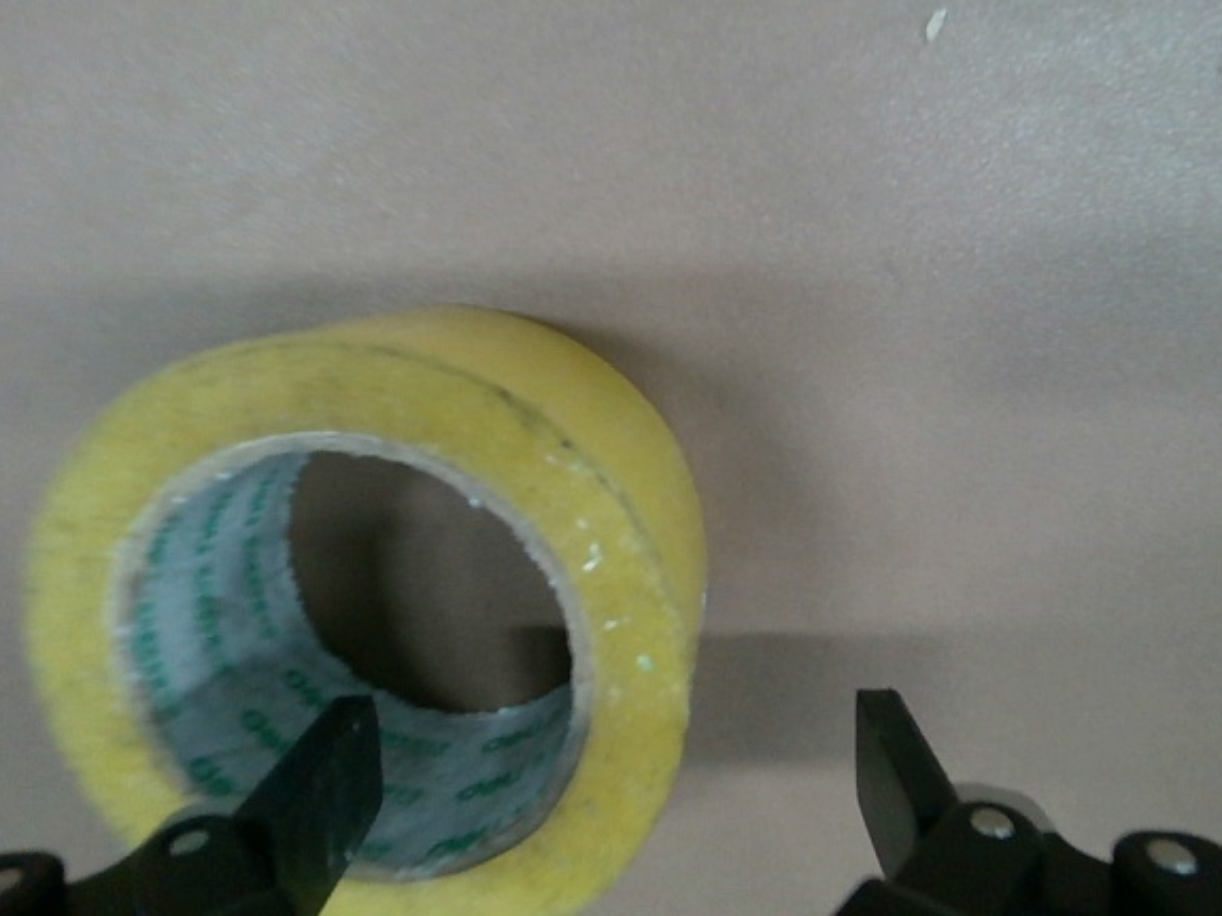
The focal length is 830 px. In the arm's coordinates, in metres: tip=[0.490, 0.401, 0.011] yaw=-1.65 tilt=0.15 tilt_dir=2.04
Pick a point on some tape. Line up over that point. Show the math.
Tape: pixel (179, 655)
Spot straight below the gripper: (618, 708)
Gap right in the image ≈ -0.071 m
Gap up in the image ≈ 0.021 m
Image right, in the arm's axes = (cos(yaw), sin(yaw)) = (cos(-1.65), sin(-1.65)) = (-0.079, -0.997)
Image up, in the arm's axes = (-sin(yaw), cos(yaw)) = (0.997, -0.079)
Move = gap right · image right + gap up · image up = -0.071 · (-0.079, -0.997) + 0.021 · (0.997, -0.079) = (0.027, 0.069) m
Goal = tip + move = (0.490, 0.401) + (0.027, 0.069) = (0.517, 0.470) m
Length of the move = √(0.027² + 0.069²) = 0.074 m
Lined up before the move (within 0.02 m)? 0.074 ≥ 0.02, so no
